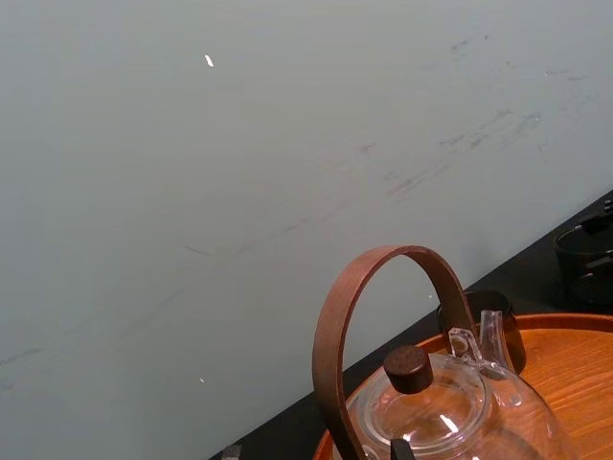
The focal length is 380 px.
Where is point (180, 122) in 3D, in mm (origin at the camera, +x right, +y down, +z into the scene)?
(-124, -104, 365)

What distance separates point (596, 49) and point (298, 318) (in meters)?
0.54

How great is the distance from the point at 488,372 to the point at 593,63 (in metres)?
0.53

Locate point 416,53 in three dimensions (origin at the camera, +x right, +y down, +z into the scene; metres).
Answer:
(0.121, -0.201, 0.428)

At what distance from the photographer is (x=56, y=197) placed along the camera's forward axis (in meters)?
0.34

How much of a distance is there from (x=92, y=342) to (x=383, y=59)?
0.42m

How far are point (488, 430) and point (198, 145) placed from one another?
1.076 feet

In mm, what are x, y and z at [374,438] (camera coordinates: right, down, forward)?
(33, 107, 194)

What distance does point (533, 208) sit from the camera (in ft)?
1.72

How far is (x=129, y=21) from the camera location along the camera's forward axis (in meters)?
0.34

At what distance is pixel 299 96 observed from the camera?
1.296ft

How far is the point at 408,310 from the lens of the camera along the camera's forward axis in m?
0.48

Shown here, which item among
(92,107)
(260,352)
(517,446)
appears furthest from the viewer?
(260,352)

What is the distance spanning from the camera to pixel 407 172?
451mm

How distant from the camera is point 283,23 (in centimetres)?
37.6

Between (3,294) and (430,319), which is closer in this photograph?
(3,294)

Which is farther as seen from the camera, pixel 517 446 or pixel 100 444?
pixel 100 444

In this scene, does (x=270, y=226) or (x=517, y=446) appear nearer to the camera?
(x=517, y=446)

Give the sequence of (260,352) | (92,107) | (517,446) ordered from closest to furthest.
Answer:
(517,446) → (92,107) → (260,352)

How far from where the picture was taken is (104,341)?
378 mm

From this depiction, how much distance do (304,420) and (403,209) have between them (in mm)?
267

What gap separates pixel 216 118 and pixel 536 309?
1.263ft

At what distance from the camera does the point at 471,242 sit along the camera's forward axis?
0.50 metres
